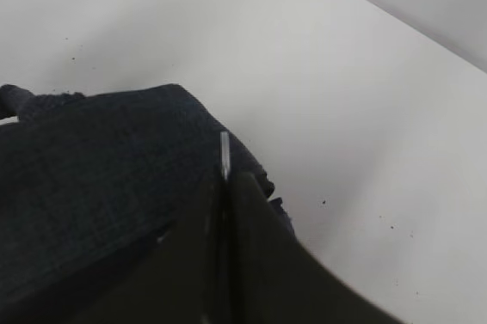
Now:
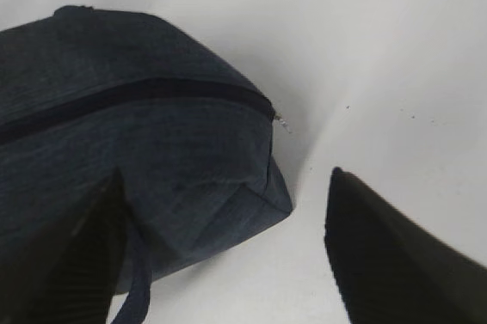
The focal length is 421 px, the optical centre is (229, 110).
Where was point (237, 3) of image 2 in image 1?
[218, 51]
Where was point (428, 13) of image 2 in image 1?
[416, 109]
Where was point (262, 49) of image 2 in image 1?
[240, 109]
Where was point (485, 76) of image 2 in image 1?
[468, 186]
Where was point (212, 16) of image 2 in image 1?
[187, 60]
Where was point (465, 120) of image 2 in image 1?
[448, 232]
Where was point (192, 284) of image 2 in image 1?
out of view
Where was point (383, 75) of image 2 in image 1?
[367, 165]
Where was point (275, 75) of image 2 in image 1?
[251, 141]
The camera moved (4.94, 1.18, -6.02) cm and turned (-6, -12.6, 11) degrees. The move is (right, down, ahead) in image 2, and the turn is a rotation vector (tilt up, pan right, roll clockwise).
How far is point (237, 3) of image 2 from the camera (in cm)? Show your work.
Match in image 1: (218, 51)
Lens distortion: small
Corrected for the turn = (218, 51) rotated by (6, 12.6, -11) degrees = (296, -2)
Disparity in x = 296 - 237 = 59 px
Pixels from centre = 296 - 229 = 67 px
Depth = (focal length * move right - pixels from centre * move ahead) / disparity = (421 * 4.94 - 67 * (-6.02)) / 59 = (2079.74 - (-403.34)) / 59 = 2483.08 / 59 = 42.1 cm
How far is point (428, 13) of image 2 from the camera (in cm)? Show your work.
Match in image 1: (416, 109)
Lens distortion: small
Corrected for the turn = (416, 109) rotated by (6, 12.6, -11) degrees = (535, 11)
Disparity in x = 535 - 428 = 107 px
Pixels from centre = 535 - 229 = 306 px
Depth = (focal length * move right - pixels from centre * move ahead) / disparity = (421 * 4.94 - 306 * (-6.02)) / 107 = (2079.74 - (-1842.12)) / 107 = 3921.86 / 107 = 36.7 cm
